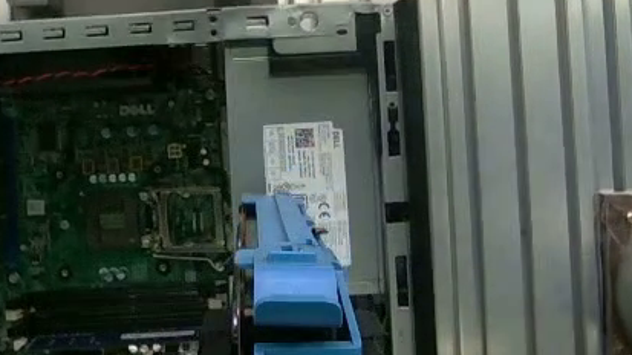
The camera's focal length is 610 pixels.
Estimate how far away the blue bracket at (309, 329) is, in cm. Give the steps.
Physical size ≈ 2.2 cm
Edge pixels: (255, 335), (357, 324)
Size in pixels = √((357 − 255)² + (335 − 324)²) = 103 px
Depth = focal length × physical size ÷ size in pixels = 610 × 2.2 ÷ 103 = 13.0 cm
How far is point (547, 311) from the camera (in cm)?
48.6
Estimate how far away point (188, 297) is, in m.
0.457
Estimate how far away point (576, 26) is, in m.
0.491
